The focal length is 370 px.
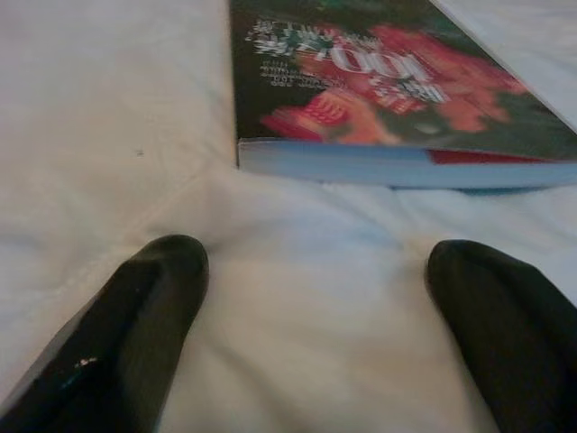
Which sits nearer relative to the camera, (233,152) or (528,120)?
(233,152)

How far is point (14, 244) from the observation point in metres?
0.10

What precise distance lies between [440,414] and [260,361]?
4.2 cm

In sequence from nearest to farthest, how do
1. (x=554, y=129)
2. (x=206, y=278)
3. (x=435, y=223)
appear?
(x=206, y=278), (x=435, y=223), (x=554, y=129)

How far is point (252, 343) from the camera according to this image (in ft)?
0.29

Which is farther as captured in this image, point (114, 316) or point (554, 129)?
point (554, 129)

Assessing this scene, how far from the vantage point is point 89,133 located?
0.13 meters

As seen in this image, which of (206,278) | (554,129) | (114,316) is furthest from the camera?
(554,129)

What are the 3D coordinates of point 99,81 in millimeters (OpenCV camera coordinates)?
(-84, -59, 161)

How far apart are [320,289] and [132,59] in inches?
5.91

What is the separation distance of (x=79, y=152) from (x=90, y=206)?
27mm

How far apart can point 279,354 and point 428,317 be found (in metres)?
0.04

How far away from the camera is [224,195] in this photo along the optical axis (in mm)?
119

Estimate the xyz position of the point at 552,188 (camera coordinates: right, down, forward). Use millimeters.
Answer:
(104, -11, 146)

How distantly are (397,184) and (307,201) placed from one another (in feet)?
0.11

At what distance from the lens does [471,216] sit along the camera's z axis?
0.13 meters

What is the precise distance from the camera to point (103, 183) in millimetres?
117

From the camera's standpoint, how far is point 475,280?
0.266 feet

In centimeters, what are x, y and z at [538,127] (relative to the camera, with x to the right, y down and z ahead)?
(11.0, -4.0, 16.3)

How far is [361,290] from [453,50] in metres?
0.18

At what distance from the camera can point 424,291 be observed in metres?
0.10

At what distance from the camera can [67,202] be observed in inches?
4.35

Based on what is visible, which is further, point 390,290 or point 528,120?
point 528,120
